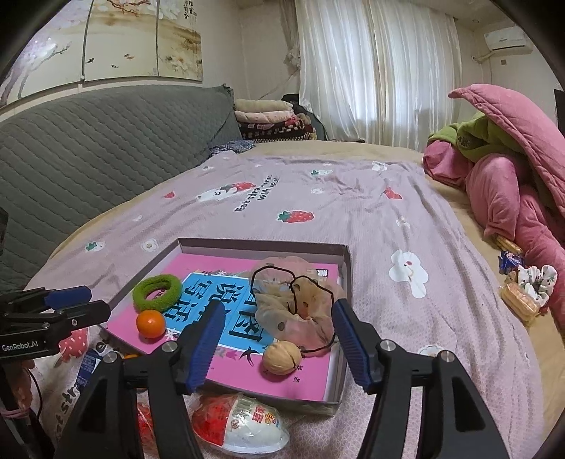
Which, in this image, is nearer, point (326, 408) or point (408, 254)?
point (326, 408)

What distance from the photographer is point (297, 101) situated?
219.9cm

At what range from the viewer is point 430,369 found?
0.059 meters

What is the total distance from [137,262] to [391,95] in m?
2.838

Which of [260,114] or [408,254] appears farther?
[260,114]

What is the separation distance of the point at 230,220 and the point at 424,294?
0.406 meters

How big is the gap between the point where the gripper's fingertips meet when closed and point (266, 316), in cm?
7.7

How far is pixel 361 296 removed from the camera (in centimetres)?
25.5

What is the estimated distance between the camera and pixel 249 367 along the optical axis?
18.3 centimetres

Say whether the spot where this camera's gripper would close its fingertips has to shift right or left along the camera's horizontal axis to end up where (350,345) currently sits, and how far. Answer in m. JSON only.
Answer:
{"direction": "right", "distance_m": 0.030}

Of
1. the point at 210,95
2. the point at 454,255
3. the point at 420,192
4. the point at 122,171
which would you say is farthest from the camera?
the point at 210,95

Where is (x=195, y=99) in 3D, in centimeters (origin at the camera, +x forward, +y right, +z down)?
(114.2, -57.7, -100.5)

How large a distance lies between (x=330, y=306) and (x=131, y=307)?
27.6 cm

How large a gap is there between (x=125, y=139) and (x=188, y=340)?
103.7 centimetres

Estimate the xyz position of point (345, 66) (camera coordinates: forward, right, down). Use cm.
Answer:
(181.9, 77.6, -215.2)

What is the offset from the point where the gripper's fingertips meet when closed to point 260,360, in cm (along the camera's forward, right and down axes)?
(6.0, -2.0, 7.3)

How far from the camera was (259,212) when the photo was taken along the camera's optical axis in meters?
0.493

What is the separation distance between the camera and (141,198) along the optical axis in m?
0.724

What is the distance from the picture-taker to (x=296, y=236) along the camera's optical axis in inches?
15.75

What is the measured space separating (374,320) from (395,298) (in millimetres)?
48

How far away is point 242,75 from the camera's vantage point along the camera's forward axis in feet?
6.741

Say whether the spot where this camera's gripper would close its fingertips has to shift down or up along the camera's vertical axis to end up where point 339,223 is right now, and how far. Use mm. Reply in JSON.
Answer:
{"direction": "up", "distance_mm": 84}

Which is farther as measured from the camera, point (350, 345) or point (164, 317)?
point (164, 317)

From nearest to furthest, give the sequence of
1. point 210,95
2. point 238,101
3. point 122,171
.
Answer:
point 122,171 < point 210,95 < point 238,101

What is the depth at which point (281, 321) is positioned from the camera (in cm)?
19.3

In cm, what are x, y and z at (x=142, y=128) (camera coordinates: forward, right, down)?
(77.6, -67.2, -57.6)

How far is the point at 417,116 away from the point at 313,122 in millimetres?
1350
